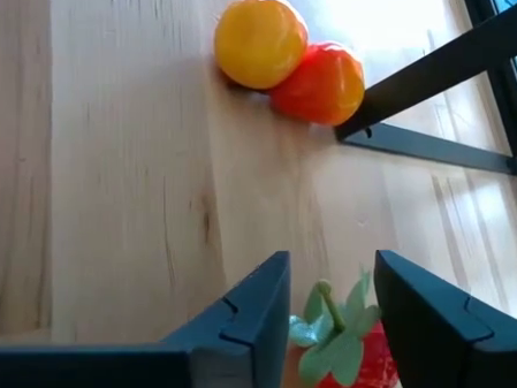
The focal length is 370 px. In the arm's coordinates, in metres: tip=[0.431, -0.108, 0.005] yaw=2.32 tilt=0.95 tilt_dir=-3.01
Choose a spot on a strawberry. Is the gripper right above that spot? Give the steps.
Strawberry: at (348, 349)
Going straight down, the gripper lands at: (311, 268)
Gap right in the picture ~ 0.001 m
Gap up in the picture ~ -0.024 m
Picture right, in the arm's axes = (cos(yaw), sin(yaw)) = (cos(2.32), sin(2.32)) = (-0.681, 0.732)
Picture up, in the arm's axes = (-sin(yaw), cos(yaw)) = (-0.732, -0.681)
Move = gap right * picture right + gap up * picture up = 0.001 * (-0.681, 0.732) + (-0.024) * (-0.732, -0.681) = (0.017, 0.017) m
New position = tip + move = (0.431, -0.108) + (0.017, 0.017) = (0.448, -0.091) m
Length of the move = sqrt(0.017**2 + 0.017**2) = 0.024 m
Lined up (within 0.02 m)? 0.024 >= 0.02, so no
